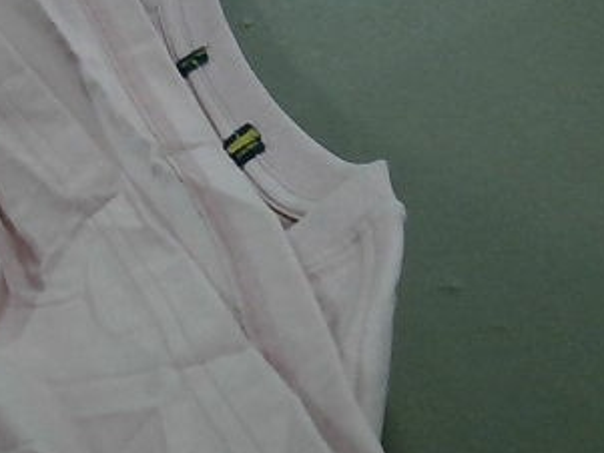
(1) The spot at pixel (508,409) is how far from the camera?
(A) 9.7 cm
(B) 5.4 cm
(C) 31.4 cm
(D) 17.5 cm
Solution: C
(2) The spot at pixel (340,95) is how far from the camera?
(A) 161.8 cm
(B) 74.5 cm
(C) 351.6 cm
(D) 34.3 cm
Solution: D
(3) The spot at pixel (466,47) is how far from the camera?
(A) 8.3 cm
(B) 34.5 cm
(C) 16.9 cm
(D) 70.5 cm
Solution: B
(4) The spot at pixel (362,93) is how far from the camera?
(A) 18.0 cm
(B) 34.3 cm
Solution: B
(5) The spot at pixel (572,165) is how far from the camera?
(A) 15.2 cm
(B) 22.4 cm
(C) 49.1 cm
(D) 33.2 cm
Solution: D
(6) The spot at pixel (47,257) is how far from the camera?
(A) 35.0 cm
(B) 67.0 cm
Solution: A
